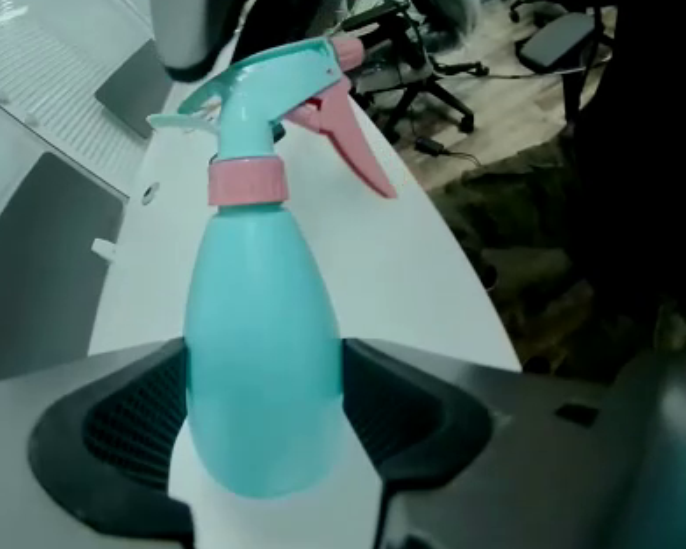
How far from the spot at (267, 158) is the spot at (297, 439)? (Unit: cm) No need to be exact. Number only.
9
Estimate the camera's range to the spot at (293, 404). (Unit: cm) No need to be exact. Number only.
8
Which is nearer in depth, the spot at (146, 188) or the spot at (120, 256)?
spot at (120, 256)
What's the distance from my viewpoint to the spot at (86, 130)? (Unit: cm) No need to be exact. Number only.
42
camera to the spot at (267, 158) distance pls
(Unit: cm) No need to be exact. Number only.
7
